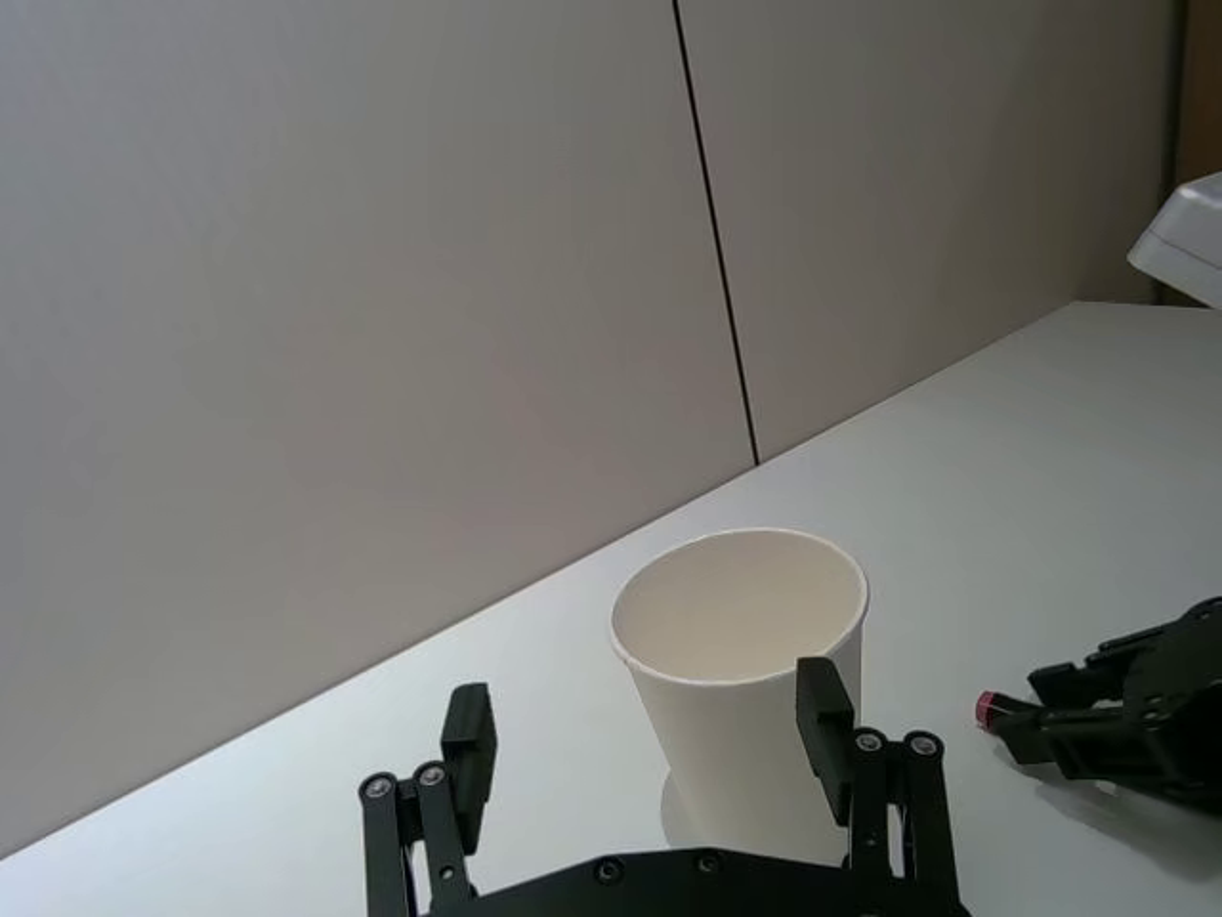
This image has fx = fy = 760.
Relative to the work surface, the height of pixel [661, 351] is 11.3cm.
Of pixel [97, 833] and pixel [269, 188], pixel [269, 188] is higher.
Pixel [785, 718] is 10.3cm above the work surface.
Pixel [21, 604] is 11.7cm above the work surface.
